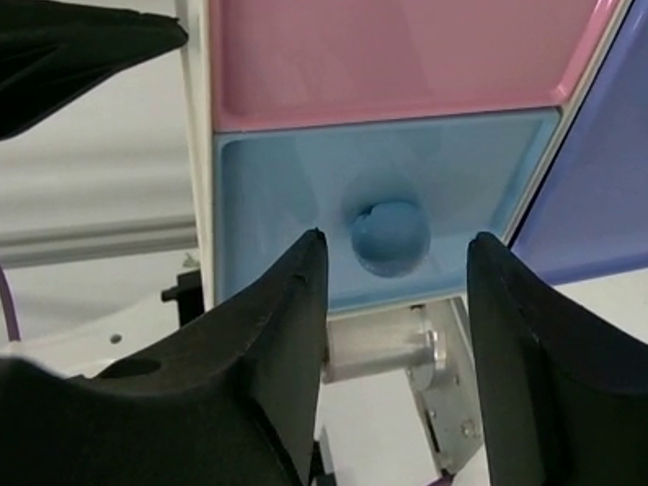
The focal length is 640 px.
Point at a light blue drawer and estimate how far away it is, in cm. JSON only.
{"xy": [400, 194], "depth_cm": 14.2}
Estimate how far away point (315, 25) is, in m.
0.105
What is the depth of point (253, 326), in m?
0.088
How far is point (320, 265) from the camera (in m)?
0.127
